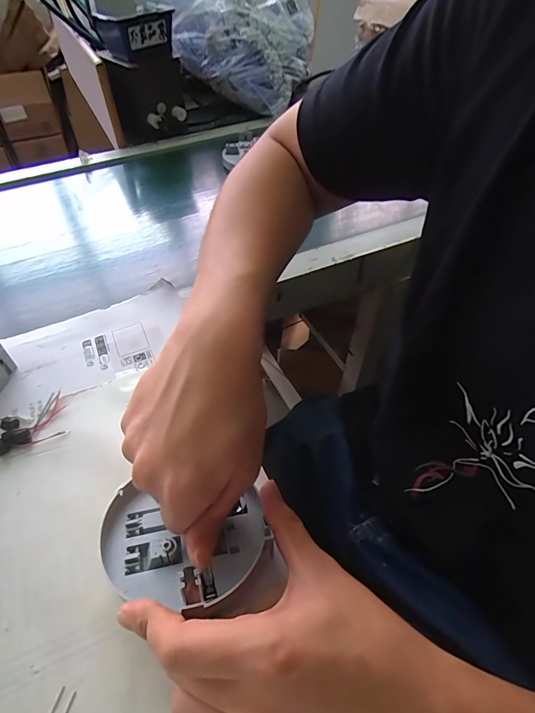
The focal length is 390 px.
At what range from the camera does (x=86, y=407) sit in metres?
0.335

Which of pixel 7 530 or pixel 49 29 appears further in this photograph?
pixel 49 29

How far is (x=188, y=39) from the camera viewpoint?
2.661 ft

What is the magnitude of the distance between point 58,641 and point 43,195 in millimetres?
742

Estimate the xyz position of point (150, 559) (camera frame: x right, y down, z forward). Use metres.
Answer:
(-0.072, 0.125, 0.230)

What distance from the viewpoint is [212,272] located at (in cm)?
26.1

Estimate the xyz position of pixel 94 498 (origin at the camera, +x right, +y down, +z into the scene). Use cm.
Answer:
(-13.2, 10.8, 28.3)

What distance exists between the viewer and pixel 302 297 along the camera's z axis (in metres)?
0.482

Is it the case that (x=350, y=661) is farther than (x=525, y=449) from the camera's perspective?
No

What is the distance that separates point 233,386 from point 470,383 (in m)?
0.159

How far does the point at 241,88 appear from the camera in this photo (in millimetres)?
782

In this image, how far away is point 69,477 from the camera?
29.5 centimetres

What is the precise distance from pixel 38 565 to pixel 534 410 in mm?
327

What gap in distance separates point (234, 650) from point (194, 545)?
60 millimetres

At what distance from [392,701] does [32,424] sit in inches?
12.26

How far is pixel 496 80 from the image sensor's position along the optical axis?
216 mm

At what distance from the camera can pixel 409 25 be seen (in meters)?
0.253

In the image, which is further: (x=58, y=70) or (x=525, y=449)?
(x=58, y=70)

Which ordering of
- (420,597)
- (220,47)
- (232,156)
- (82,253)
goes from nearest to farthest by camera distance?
(420,597), (232,156), (220,47), (82,253)

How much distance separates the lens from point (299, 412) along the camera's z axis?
19.50 inches

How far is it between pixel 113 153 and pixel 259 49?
1.143 ft

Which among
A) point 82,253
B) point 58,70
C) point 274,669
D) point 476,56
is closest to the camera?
point 274,669

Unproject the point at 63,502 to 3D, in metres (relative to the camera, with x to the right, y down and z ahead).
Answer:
(-0.155, 0.111, 0.280)
